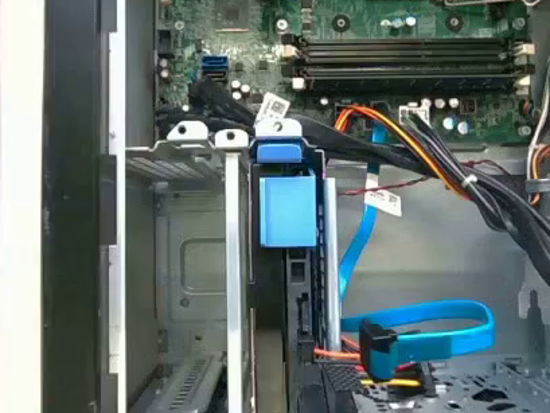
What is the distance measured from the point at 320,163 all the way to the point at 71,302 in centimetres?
10.4

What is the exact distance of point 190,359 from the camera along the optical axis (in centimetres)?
33.3

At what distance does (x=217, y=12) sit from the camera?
343mm

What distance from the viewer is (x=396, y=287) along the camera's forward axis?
0.356m

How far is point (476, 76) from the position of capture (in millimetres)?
315

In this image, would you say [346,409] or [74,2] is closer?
[346,409]

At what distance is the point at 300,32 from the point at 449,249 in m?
0.175

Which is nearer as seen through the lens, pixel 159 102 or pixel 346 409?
pixel 346 409

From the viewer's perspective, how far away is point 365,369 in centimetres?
17.0

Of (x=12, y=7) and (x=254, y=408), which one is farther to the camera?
(x=12, y=7)

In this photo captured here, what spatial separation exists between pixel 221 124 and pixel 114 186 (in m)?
0.106

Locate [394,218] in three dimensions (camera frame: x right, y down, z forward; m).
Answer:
(0.081, 0.008, 0.359)

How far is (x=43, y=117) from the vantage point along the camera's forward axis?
0.604ft

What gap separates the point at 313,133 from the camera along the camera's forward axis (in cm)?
27.4

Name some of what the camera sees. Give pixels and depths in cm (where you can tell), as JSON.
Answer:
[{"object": "blue data cable", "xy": [433, 327]}, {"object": "disk", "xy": [299, 302], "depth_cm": 20.3}]

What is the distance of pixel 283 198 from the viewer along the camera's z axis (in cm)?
19.9

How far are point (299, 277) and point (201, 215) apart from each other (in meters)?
0.162

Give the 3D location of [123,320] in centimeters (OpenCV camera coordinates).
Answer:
(-5.3, 4.0, 18.9)
